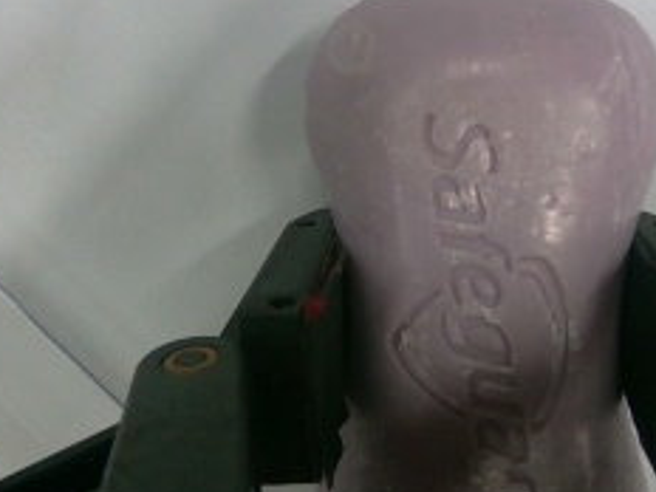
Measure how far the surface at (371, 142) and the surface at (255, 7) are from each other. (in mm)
51 millimetres
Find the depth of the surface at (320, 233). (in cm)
9.0 centimetres
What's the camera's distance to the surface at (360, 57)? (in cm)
7.4 centimetres
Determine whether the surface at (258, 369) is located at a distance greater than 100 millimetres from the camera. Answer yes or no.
No
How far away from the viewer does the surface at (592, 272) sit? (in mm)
74 millimetres
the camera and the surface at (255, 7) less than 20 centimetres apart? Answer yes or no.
Yes
